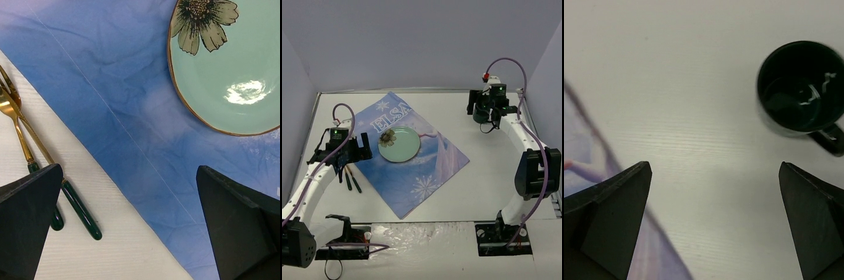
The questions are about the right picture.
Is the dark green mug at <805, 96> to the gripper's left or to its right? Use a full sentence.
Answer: The side of the gripper that the dark green mug at <805, 96> is on is the right.
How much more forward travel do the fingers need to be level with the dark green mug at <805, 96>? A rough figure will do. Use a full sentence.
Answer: Measured along the approach axis, the fingertips are short of the dark green mug at <805, 96> by 15 cm.
